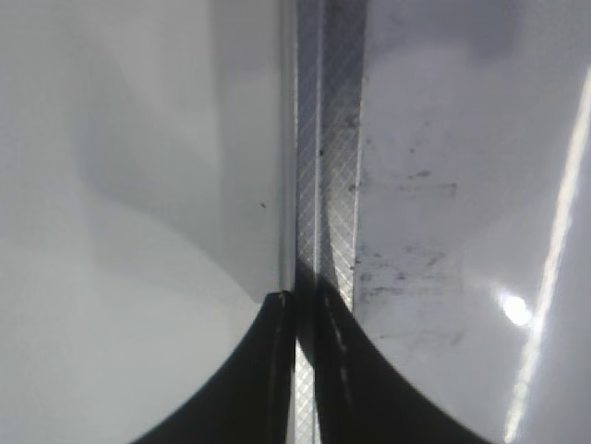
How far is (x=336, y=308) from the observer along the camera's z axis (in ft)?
0.345

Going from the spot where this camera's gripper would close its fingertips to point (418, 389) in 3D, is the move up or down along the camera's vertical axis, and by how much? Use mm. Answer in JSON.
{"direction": "down", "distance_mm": 21}

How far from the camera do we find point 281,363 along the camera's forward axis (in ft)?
0.276

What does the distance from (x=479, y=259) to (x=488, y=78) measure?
0.048 meters

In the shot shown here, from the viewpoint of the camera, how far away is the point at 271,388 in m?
0.075

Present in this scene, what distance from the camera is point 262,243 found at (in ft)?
0.402

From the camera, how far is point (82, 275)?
0.383ft

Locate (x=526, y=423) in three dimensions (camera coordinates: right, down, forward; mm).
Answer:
(78, 73, 155)

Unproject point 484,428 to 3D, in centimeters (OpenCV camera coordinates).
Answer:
(6.3, 7.4, 15.3)

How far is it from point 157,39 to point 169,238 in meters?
0.048

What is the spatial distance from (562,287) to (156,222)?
0.384 ft

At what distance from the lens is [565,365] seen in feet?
0.487

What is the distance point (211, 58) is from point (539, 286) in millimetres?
110

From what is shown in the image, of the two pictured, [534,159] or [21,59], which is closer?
[21,59]

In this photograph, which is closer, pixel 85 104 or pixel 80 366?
pixel 85 104

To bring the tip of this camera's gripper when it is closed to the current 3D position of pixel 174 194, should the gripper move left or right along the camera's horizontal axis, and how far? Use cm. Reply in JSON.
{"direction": "left", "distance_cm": 3.3}

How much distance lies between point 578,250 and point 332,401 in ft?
0.309

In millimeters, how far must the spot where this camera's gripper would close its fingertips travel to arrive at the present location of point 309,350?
9

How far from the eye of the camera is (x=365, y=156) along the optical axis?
10.8cm

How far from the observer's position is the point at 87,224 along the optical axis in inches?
4.40

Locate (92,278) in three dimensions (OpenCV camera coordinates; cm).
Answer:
(-5.2, 1.8, 11.8)

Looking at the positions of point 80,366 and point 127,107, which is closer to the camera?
point 127,107

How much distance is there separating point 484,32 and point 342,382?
8.0 centimetres

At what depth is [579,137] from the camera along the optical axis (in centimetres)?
11.6

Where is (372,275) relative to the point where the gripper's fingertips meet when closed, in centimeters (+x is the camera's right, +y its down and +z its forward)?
(1.8, -1.7, 0.2)
